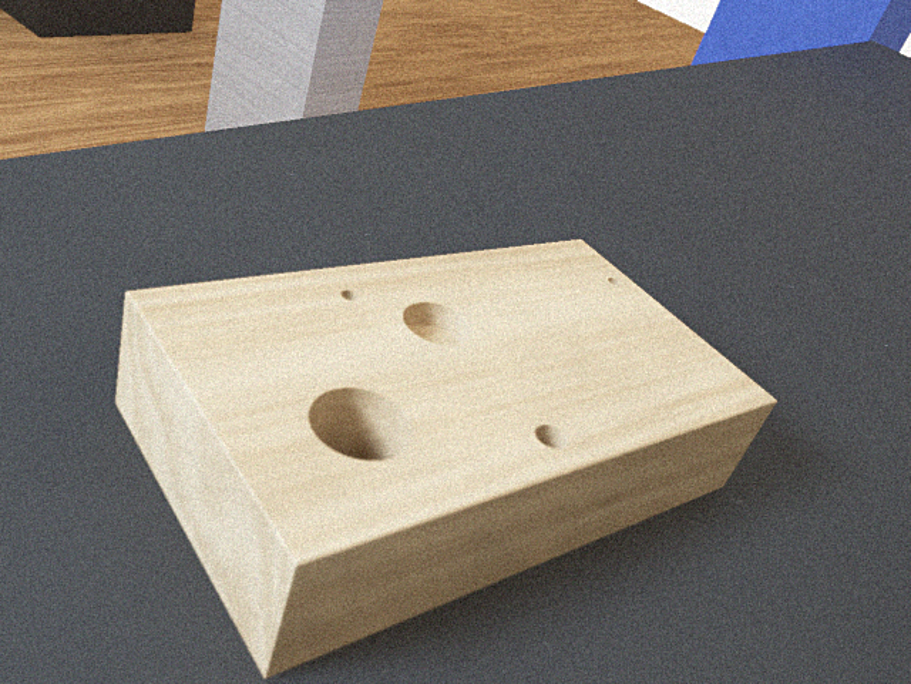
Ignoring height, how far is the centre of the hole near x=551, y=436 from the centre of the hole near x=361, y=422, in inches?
2.1
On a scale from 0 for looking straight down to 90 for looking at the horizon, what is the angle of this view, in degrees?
57
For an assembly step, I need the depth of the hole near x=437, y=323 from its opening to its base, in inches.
0.3
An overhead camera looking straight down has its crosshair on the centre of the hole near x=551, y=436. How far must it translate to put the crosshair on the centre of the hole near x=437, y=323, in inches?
2.1
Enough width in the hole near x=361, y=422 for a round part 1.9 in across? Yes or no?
No.
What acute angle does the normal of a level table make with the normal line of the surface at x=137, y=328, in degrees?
90
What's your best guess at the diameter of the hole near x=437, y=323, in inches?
0.9
